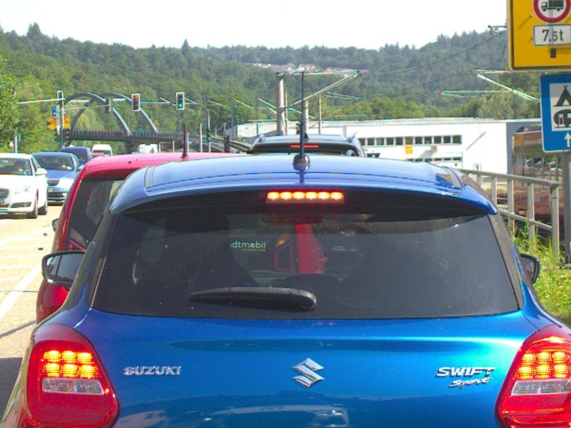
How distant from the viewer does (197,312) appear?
5.61 m

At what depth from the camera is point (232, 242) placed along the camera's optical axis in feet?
20.8

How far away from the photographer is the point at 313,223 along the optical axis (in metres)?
5.64

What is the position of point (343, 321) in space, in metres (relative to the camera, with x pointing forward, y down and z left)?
(5.29, 0.28, -0.15)

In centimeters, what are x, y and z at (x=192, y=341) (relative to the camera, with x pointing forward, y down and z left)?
(530, 33, 24)

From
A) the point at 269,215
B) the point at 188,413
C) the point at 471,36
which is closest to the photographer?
the point at 188,413

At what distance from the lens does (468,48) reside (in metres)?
19.5

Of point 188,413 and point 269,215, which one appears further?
point 269,215

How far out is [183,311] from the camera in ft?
18.1

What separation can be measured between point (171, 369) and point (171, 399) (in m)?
0.08

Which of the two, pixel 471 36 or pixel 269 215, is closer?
pixel 269 215

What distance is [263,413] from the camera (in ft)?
17.1

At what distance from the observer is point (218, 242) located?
21.0ft

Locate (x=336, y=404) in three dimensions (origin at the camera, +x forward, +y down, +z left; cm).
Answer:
(524, 49, -13)

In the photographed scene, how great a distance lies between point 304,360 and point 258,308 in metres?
1.24

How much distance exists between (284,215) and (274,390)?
0.55m

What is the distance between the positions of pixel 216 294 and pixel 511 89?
13080 mm

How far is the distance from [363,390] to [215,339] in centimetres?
42

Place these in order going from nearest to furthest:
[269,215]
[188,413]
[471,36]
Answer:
[188,413]
[269,215]
[471,36]

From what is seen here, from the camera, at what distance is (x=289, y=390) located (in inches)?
207

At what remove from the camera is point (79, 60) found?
530 centimetres

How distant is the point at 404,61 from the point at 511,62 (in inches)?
40.1
